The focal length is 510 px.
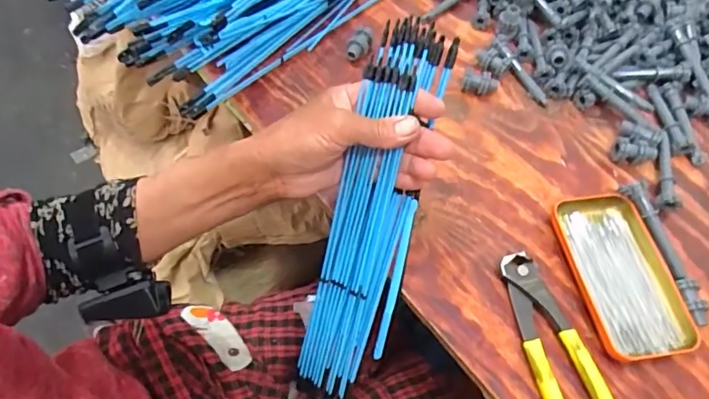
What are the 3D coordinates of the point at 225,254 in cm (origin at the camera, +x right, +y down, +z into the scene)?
(-27.4, 11.6, 107.9)

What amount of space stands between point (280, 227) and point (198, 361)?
349 mm

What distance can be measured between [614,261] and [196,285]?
2.337 feet

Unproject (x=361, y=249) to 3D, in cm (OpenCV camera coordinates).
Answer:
(0.6, 4.3, 44.4)

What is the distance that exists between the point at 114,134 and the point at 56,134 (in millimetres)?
481

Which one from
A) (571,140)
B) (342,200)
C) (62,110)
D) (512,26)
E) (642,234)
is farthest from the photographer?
(62,110)

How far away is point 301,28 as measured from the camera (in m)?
0.596

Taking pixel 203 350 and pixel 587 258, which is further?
pixel 203 350

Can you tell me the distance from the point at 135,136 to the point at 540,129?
2.686 feet

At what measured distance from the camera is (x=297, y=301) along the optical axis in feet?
2.182

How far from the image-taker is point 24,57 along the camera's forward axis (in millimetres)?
1711

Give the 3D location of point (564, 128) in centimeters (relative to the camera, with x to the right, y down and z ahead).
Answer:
(22.2, -7.5, 55.6)

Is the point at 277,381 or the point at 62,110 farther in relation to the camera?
the point at 62,110

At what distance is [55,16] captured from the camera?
1.665 meters

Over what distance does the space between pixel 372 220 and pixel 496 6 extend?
350mm

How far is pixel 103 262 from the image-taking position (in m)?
0.408

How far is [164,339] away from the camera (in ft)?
1.872

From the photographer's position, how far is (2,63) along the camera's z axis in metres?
1.737

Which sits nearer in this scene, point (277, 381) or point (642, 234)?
point (642, 234)

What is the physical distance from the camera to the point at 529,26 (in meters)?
0.629

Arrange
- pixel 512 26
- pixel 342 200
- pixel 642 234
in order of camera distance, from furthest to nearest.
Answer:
pixel 512 26
pixel 642 234
pixel 342 200

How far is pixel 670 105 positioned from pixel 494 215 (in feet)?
0.828

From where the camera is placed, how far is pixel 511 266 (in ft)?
1.479
